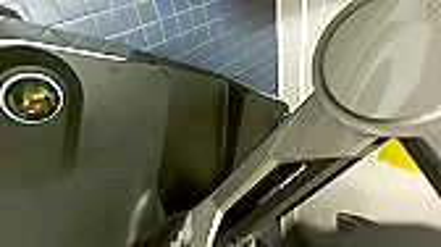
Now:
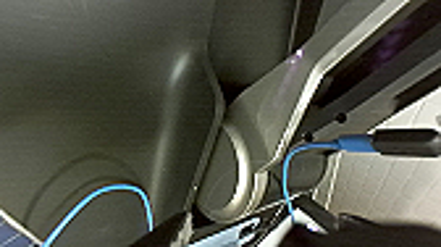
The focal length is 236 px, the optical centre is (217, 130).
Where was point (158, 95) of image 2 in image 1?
[126, 229]
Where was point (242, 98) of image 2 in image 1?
[182, 224]
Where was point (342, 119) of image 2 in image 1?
[234, 241]
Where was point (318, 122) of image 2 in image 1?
[225, 243]
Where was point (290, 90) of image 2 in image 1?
[207, 223]
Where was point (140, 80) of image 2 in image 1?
[113, 224]
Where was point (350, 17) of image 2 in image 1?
[234, 184]
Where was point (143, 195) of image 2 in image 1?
out of view
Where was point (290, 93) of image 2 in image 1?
[207, 225]
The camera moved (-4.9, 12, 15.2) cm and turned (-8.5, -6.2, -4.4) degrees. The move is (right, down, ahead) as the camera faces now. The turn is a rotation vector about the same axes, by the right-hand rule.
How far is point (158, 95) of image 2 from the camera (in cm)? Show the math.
Match in image 1: (126, 229)
Lens distortion: small
Without the rotation = (126, 229) rotated by (8.5, 6.2, 4.4) degrees = (152, 182)
Disparity in y = 182 - 95 = 87 px
Pixels from centre = 182 - 130 = 52 px
Depth = (focal length * move down - pixels from centre * move ahead) / disparity = (236 * 12 - 52 * 15.2) / 87 = (2832 - 790.4) / 87 = 2041.6 / 87 = 23.5 cm
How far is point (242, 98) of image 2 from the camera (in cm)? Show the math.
Match in image 1: (182, 224)
Lens distortion: small
Without the rotation = (182, 224) rotated by (8.5, 6.2, 4.4) degrees = (203, 183)
Disparity in y = 183 - 98 = 85 px
Pixels from centre = 183 - 130 = 53 px
Depth = (focal length * move down - pixels from centre * move ahead) / disparity = (236 * 12 - 53 * 15.2) / 85 = (2832 - 805.6) / 85 = 2026.4 / 85 = 23.8 cm
